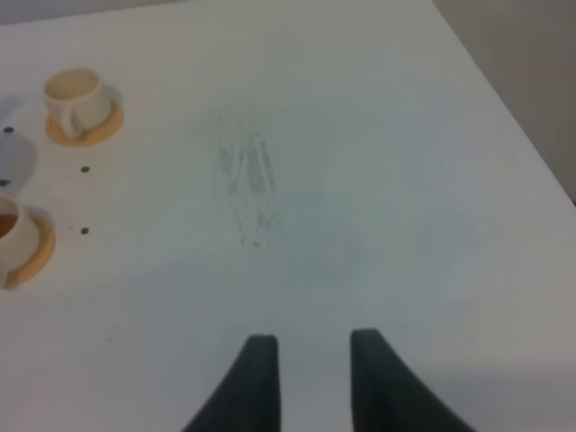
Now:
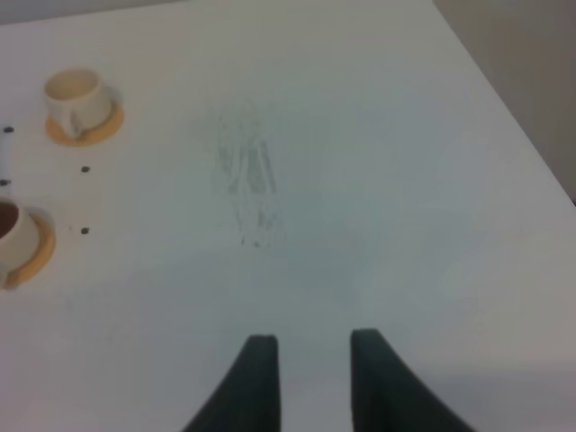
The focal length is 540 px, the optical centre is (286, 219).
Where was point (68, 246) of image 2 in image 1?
[68, 246]
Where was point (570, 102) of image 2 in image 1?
[569, 102]
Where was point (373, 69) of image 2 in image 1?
[372, 70]
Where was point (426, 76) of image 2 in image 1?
[425, 76]
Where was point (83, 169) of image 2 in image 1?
[82, 169]
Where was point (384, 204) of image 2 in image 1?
[383, 205]
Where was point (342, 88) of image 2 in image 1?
[342, 88]
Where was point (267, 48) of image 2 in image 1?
[267, 48]
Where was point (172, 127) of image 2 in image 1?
[172, 127]
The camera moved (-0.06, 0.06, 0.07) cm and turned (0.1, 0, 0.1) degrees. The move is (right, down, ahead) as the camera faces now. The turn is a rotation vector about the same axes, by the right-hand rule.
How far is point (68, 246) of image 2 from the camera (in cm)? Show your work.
Same point in image 1: (68, 246)
Lens distortion: small
With the camera's turn undone = (68, 246) rotated by (-0.1, 0, -0.1) degrees = (68, 247)
Disparity in y = 247 - 246 = 1 px, too small to triangulate
Depth ≈ 38.5 cm
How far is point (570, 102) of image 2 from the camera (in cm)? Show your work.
Same point in image 1: (569, 102)
Lens distortion: small
With the camera's turn undone = (569, 102) rotated by (-0.1, 0, -0.1) degrees = (569, 102)
Disparity in x = 569 - 570 = -1 px, too small to triangulate
Depth ≈ 71.0 cm
